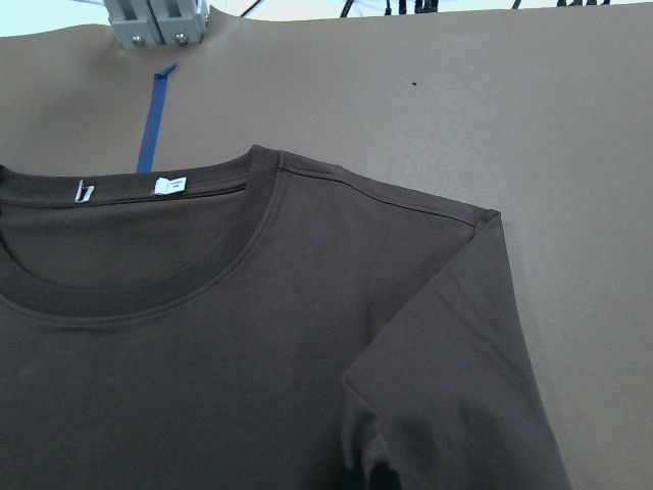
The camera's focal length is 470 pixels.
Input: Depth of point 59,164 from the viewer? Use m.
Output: ~0.313 m.
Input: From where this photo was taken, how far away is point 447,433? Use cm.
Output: ~21.8 cm.
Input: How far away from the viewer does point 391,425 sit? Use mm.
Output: ~220 mm.
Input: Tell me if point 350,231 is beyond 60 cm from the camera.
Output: No.
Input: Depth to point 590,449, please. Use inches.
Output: ~8.7 in.
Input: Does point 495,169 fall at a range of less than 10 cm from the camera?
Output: No.
